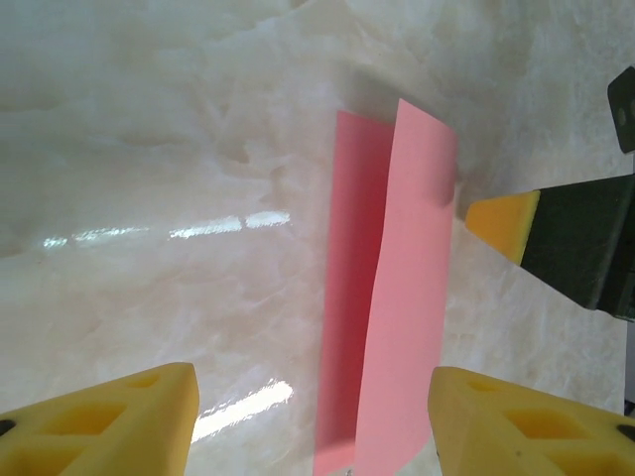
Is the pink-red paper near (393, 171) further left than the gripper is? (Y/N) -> N
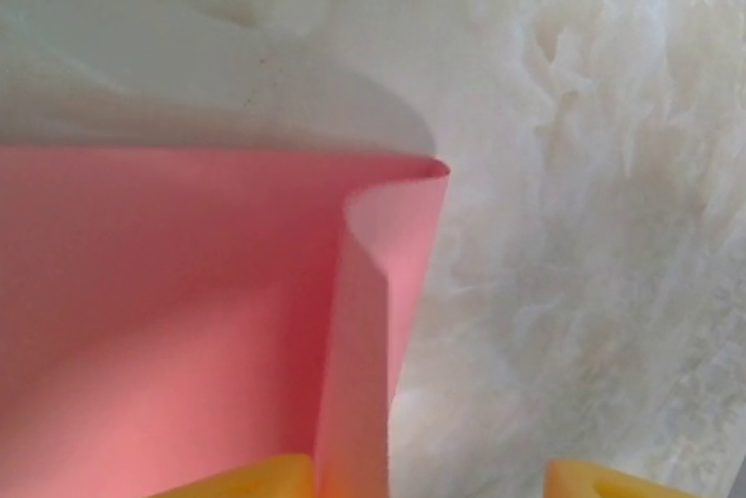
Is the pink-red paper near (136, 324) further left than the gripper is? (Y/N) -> Y
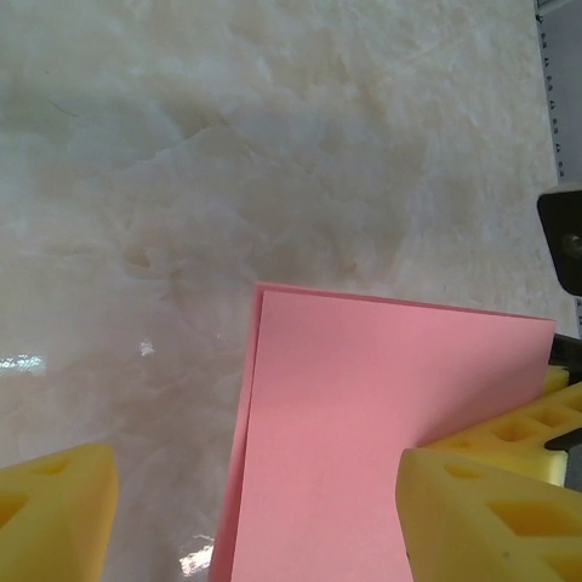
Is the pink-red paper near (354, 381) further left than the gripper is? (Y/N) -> N
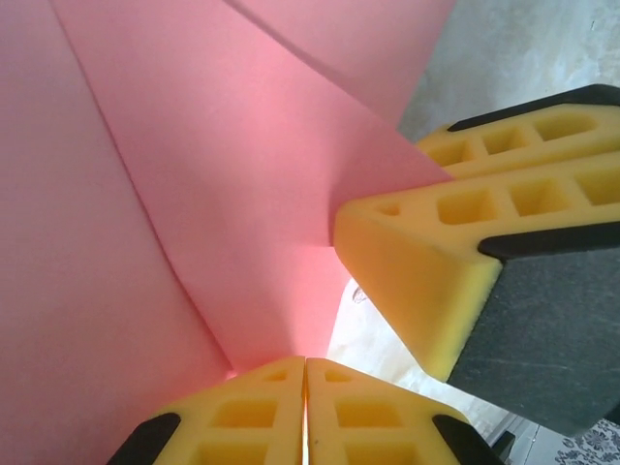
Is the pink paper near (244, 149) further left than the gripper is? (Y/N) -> Y
